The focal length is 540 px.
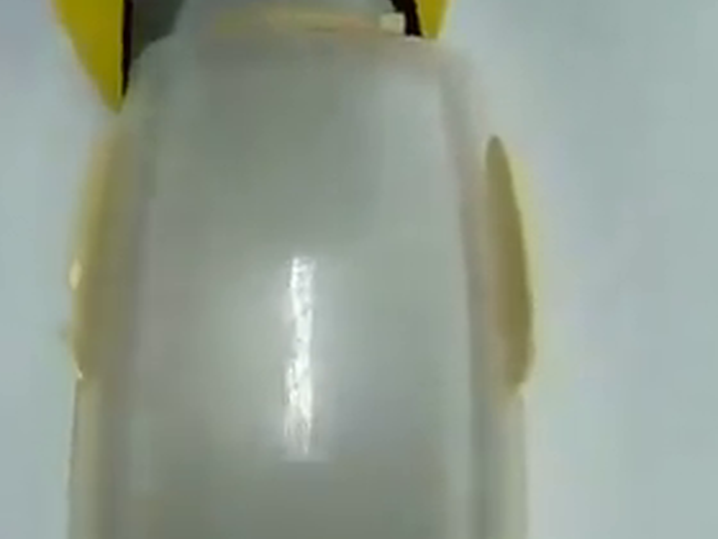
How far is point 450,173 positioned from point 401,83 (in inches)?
1.41

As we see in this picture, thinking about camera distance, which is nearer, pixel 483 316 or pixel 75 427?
pixel 75 427

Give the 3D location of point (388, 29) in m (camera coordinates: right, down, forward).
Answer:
(0.012, -0.085, 0.177)

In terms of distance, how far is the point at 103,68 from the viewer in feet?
0.461

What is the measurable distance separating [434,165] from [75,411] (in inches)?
4.72

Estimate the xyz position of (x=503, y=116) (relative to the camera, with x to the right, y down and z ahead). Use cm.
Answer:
(4.9, -5.3, 17.4)

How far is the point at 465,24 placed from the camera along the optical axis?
19.2cm

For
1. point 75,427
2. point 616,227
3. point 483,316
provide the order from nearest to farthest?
1. point 75,427
2. point 483,316
3. point 616,227

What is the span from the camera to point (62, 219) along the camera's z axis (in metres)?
0.140

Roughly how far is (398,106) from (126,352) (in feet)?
0.352

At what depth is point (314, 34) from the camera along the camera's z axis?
0.171 meters

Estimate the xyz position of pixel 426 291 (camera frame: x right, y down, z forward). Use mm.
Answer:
(18, 5, 140)

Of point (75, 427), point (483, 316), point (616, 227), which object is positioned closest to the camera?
point (75, 427)

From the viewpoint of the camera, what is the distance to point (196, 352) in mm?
126

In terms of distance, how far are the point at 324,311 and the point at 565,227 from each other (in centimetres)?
8.1

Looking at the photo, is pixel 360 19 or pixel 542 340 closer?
pixel 542 340

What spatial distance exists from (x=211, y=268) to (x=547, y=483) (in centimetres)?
10.4

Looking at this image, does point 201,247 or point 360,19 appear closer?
point 201,247

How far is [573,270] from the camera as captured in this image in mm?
154

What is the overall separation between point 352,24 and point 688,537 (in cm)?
19.8

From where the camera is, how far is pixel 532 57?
190 mm

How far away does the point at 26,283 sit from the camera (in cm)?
13.1

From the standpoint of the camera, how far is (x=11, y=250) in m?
0.134
